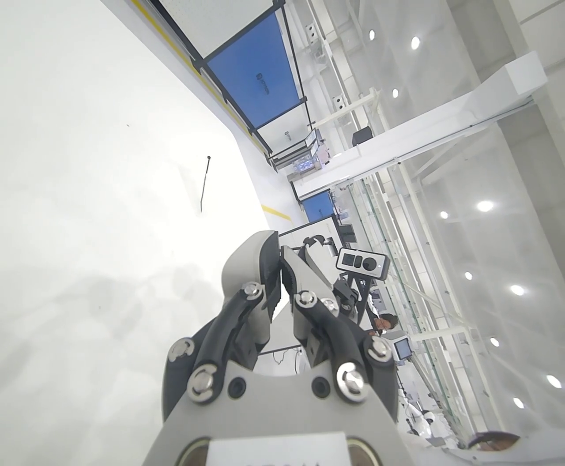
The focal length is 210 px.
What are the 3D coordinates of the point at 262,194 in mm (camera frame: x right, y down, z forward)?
(-222, -701, 2673)

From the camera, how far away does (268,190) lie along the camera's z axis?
3.003 m

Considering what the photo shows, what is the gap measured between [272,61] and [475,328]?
563.8cm

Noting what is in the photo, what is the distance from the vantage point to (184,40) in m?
1.628

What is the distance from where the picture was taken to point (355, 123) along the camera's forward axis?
434.9cm

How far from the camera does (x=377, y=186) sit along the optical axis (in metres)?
4.755

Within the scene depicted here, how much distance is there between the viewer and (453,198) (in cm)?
356.6

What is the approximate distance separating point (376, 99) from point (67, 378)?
528.8cm

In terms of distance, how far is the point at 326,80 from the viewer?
13.410 feet

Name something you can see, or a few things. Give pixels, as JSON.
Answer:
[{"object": "zip tie", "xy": [204, 182]}]

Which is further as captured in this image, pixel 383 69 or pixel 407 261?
pixel 407 261

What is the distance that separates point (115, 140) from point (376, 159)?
4.061m

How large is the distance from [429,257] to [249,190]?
511.2cm

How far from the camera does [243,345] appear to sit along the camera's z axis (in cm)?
8.7

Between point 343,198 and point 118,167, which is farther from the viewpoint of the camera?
point 343,198

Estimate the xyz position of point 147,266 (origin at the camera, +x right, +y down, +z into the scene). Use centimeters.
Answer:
(-14.6, 2.1, 21.9)

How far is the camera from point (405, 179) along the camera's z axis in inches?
170.17

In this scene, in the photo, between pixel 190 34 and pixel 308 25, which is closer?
pixel 190 34
